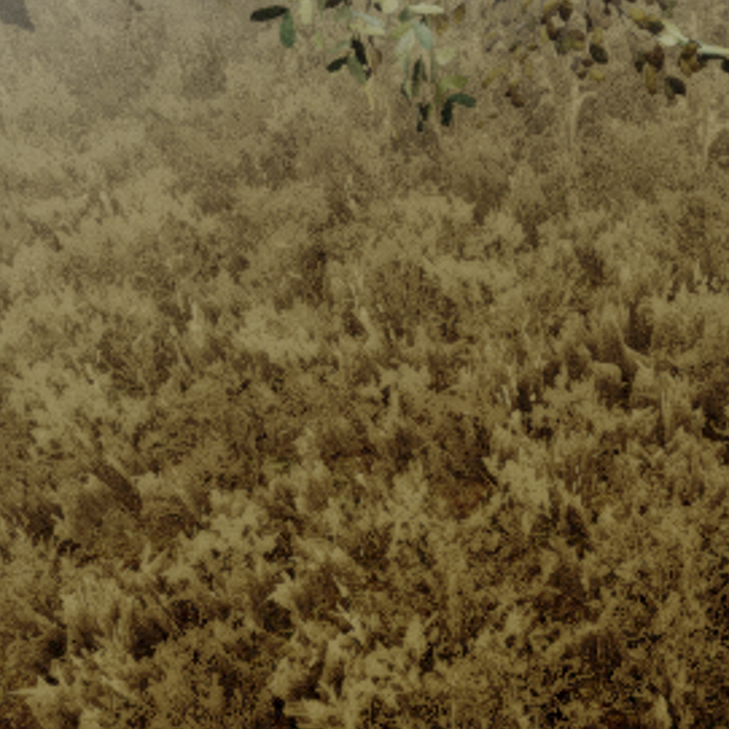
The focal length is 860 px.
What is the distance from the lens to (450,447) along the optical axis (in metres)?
4.43

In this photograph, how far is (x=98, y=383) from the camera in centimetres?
509

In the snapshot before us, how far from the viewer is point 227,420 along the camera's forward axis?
471 centimetres

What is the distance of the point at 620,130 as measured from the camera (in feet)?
21.3

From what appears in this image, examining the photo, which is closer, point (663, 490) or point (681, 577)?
point (681, 577)

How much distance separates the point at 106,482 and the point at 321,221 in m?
2.44

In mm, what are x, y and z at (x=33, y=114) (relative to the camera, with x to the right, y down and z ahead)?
(-3050, -2374, 8856)

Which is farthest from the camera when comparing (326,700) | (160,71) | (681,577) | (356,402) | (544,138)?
(160,71)

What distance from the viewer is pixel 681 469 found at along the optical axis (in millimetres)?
3946

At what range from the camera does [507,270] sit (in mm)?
5275

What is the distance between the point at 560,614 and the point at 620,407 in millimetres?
1390

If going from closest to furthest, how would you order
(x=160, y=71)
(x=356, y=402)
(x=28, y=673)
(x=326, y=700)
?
(x=326, y=700) → (x=28, y=673) → (x=356, y=402) → (x=160, y=71)

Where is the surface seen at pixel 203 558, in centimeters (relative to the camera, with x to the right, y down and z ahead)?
(-68, 86, 396)

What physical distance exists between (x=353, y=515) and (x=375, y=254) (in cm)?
182

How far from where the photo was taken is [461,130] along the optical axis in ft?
23.2

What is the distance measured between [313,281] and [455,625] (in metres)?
3.38

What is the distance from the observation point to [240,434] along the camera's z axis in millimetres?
4781

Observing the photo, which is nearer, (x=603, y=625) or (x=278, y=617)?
(x=603, y=625)

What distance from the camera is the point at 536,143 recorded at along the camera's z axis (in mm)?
7100

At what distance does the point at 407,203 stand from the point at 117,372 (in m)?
2.10

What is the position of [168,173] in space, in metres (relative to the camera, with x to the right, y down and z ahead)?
(-1.48, -1.50, 7.17)

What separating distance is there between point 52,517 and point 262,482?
100cm

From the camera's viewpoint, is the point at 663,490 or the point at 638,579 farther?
the point at 663,490
